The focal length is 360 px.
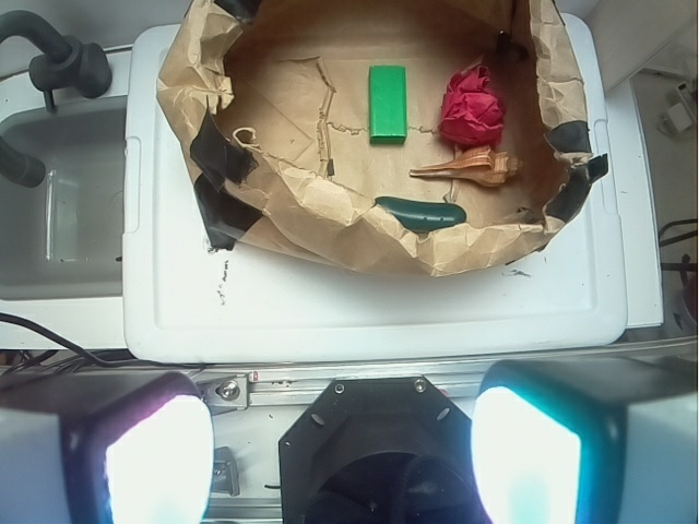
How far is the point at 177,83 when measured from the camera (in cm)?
21.5

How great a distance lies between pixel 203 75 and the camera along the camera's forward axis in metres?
0.210

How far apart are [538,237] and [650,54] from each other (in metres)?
0.192

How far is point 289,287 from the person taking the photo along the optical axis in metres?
0.284

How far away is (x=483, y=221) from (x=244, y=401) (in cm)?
23.6

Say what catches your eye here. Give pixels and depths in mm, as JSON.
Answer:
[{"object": "shell", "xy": [472, 166], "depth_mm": 274}]

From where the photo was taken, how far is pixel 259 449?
0.901 ft

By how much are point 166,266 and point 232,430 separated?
13.9cm

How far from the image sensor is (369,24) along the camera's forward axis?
0.298 m

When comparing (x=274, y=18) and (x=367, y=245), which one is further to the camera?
(x=274, y=18)

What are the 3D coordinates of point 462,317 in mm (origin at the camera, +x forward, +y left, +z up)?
(283, -103, -39)

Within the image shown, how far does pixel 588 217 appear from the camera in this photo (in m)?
0.290

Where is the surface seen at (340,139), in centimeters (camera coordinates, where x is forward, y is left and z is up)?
(29.9, -0.7, 10.7)

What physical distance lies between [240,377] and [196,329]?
5.1cm

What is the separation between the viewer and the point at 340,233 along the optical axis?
0.614 ft

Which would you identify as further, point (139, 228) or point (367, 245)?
point (139, 228)

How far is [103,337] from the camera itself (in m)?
0.288
